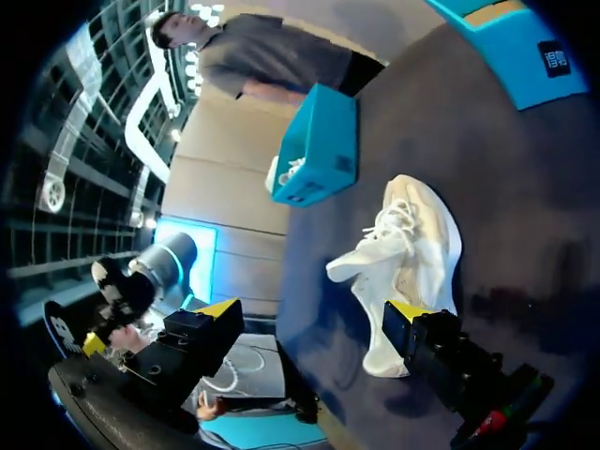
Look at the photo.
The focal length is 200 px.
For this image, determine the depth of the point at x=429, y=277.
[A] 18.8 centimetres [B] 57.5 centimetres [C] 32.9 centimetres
[A]
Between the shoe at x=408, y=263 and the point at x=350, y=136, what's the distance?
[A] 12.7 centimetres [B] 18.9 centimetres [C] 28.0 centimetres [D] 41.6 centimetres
[D]
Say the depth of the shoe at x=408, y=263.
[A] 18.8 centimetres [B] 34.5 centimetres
[A]
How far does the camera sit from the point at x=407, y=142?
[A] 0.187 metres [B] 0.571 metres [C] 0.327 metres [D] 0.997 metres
[C]
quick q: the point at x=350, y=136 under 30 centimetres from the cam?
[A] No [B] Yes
[A]
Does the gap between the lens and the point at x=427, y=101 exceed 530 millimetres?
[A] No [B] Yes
[A]
